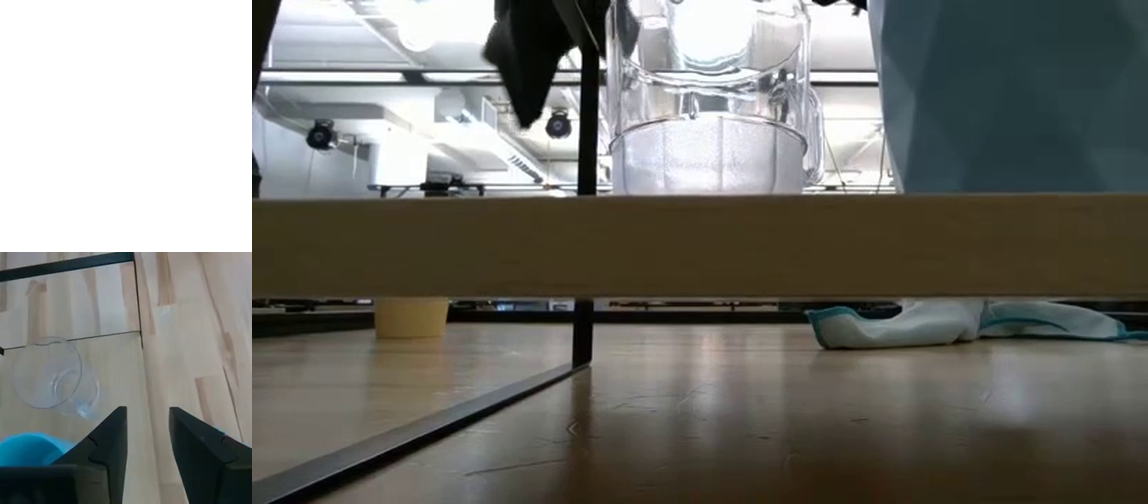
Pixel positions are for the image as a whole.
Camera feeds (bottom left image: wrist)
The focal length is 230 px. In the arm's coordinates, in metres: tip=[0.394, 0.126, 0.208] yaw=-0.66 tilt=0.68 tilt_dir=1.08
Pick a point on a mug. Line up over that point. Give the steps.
Mug: pixel (24, 451)
Spot straight below the gripper: (161, 439)
Error right in the picture ≈ -0.133 m
Error up in the picture ≈ -0.017 m
Picture right, in the arm's axes = (cos(yaw), sin(yaw)) = (cos(-0.66), sin(-0.66)) = (0.790, -0.613)
Picture up, in the arm's axes = (-sin(yaw), cos(yaw)) = (0.613, 0.790)
Move = error right × picture right + error up × picture up = -0.133 × (0.790, -0.613) + (-0.017) × (0.613, 0.790) = (-0.115, 0.068) m
Goal = tip + move = (0.394, 0.126) + (-0.115, 0.068) = (0.279, 0.194) m
Distance to move = √((-0.115)² + 0.068²) = 0.134 m
Lined up before moving (within 0.02 m)? 0.134 ≥ 0.02, so no
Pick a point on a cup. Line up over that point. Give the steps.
Cup: pixel (57, 381)
Spot straight below the gripper: (161, 439)
Error right in the picture ≈ -0.135 m
Error up in the picture ≈ 0.073 m
Picture right, in the arm's axes = (cos(yaw), sin(yaw)) = (cos(-0.66), sin(-0.66)) = (0.790, -0.613)
Picture up, in the arm's axes = (-sin(yaw), cos(yaw)) = (0.613, 0.790)
Move = error right × picture right + error up × picture up = -0.135 × (0.790, -0.613) + 0.073 × (0.613, 0.790) = (-0.062, 0.140) m
Goal = tip + move = (0.394, 0.126) + (-0.062, 0.140) = (0.332, 0.266) m
Distance to move = √((-0.062)² + 0.140²) = 0.153 m
Lined up before moving (within 0.02 m)? 0.153 ≥ 0.02, so no
